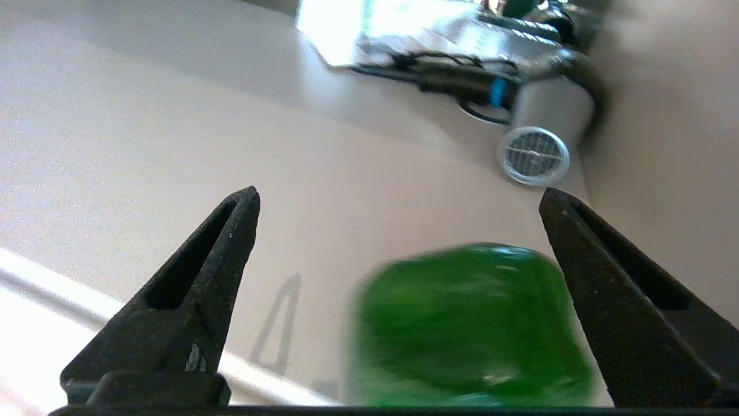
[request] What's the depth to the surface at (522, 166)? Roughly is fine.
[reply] 28 centimeters
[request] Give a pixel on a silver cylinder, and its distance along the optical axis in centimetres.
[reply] (533, 153), 27 centimeters
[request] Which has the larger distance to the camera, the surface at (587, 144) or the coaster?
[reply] no coaster visible
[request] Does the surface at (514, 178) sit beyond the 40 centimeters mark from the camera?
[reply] no
